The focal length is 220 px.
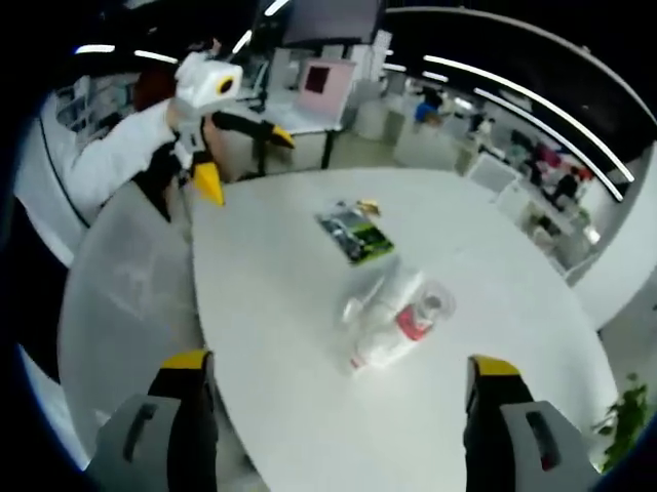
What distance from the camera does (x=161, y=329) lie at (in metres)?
0.211

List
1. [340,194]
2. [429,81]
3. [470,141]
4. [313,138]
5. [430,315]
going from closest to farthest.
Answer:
[430,315] < [340,194] < [313,138] < [470,141] < [429,81]

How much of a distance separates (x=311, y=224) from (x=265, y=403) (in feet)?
1.192

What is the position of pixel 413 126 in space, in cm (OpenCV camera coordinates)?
(97.0, -176.2, 247.1)

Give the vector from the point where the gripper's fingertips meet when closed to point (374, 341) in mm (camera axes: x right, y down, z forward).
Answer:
(20, 29, 73)

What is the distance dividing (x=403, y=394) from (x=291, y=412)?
161mm

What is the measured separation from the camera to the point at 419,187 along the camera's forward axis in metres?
0.748

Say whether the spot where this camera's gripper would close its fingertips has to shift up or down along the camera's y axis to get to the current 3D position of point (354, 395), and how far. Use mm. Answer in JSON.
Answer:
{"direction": "down", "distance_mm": 135}

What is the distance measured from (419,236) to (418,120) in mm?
2814

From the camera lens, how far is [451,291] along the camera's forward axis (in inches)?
16.51

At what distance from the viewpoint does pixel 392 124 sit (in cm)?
302.4

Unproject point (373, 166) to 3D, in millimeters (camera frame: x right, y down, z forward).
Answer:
(400, -1140, 2592)

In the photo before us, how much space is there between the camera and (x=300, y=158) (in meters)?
1.975

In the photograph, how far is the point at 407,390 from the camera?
0.268 metres

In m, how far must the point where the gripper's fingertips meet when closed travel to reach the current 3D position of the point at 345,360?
0.186

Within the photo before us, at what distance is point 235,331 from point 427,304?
26.3 centimetres

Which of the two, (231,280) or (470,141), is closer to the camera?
(231,280)

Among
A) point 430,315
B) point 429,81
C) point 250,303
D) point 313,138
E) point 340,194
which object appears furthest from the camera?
point 429,81

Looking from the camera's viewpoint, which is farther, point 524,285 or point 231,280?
point 524,285

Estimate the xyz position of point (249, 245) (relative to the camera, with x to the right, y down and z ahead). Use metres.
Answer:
(-0.180, -0.021, 0.401)

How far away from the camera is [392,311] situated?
1.069 feet

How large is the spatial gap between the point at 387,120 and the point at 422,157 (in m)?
1.093

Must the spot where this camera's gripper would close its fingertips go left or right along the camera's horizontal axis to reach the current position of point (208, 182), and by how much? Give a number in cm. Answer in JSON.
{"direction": "left", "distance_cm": 14.2}

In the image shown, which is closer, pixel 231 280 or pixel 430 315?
pixel 430 315

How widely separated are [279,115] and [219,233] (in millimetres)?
563

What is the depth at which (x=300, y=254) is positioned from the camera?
41.0cm

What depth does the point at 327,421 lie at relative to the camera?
0.222m
